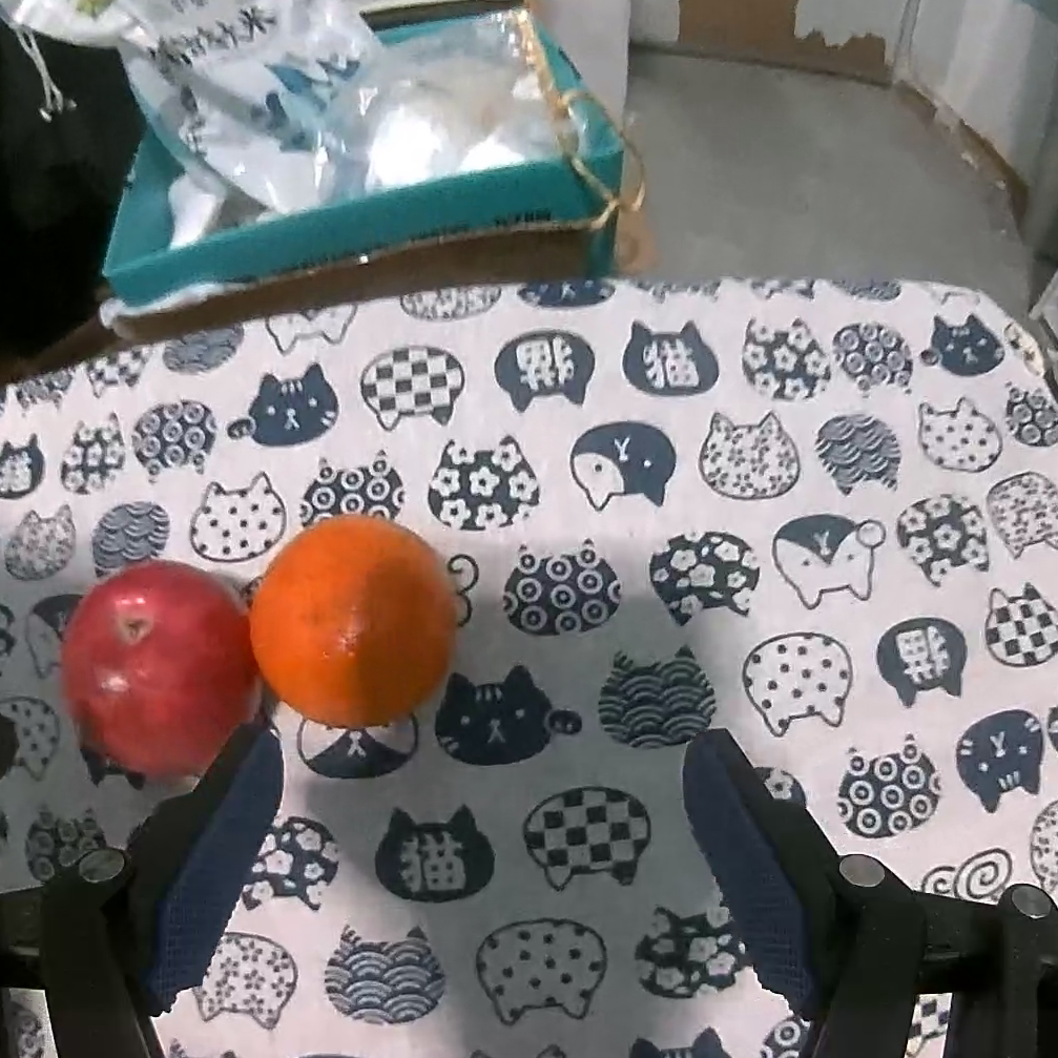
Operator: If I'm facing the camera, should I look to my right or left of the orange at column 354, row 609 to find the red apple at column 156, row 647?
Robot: Right
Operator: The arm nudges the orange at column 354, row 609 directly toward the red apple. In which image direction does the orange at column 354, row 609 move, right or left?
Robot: Left
